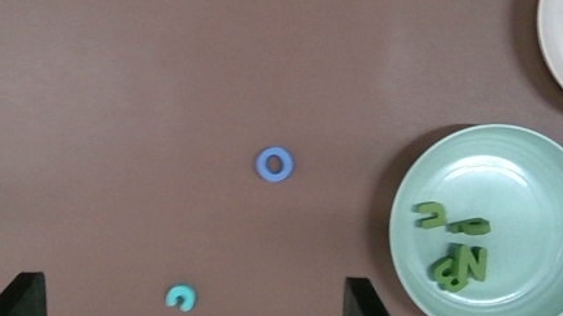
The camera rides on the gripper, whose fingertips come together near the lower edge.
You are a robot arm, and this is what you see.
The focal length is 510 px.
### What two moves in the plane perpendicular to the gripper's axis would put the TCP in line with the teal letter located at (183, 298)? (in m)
left: 0.032 m, down: 0.145 m

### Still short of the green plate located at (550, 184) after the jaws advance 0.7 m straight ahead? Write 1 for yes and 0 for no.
0

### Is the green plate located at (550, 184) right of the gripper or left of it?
right

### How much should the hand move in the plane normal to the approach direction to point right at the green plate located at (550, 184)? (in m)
right: 0.316 m, down: 0.036 m

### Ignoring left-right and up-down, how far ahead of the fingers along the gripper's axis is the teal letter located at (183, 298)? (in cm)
around 30.6 cm

